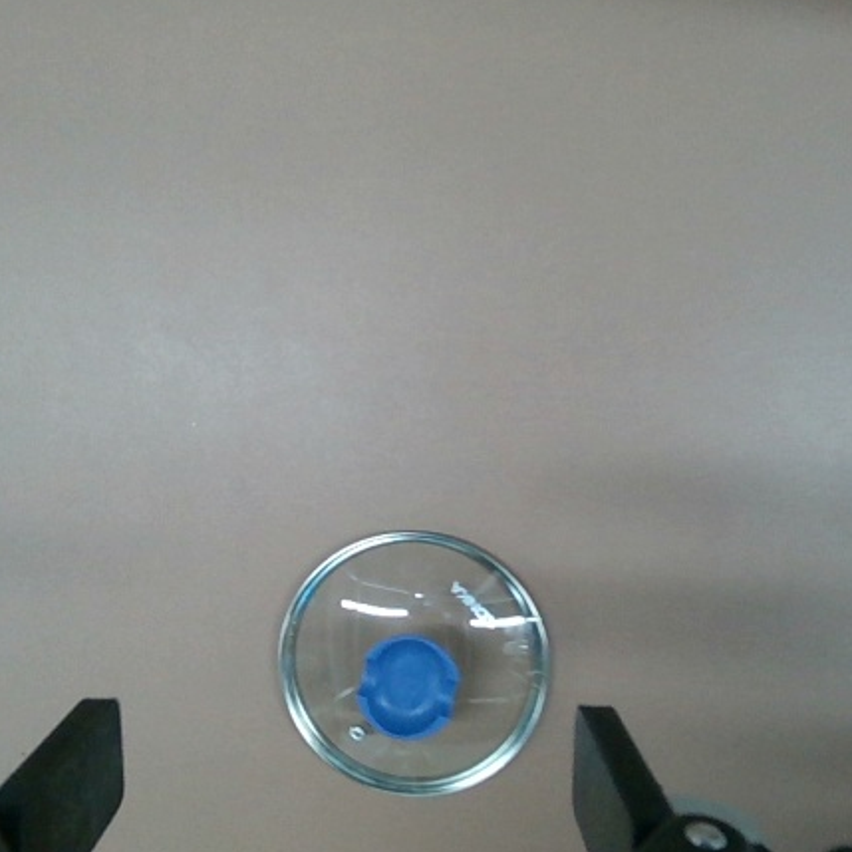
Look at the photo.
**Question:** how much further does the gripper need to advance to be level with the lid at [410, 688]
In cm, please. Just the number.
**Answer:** 27

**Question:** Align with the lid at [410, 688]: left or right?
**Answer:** right

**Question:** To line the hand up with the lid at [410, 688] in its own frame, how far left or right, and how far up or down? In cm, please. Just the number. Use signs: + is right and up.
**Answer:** 2, -9

